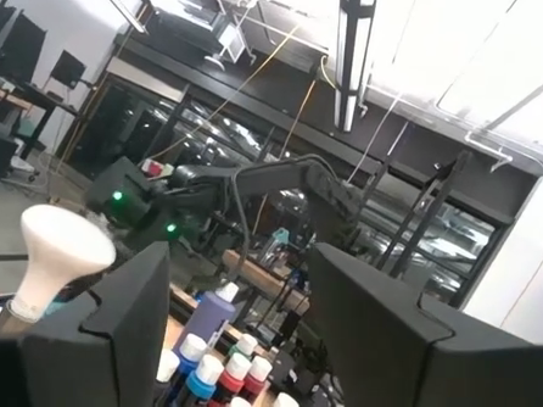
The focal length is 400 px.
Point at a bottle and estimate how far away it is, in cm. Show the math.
Pixel: (216, 311)
Opposite edges: (194, 311), (219, 327)
Span in the image = sqrt((219 - 194)**2 + (327 - 311)**2) = 30 px
Real span ~ 4.2 cm
Distance from the camera = focal length * real span / span in the image = 400 * 4.2 / 30 = 56.0 cm
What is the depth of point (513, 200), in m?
4.376
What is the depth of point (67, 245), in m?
0.339
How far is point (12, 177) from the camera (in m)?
4.213
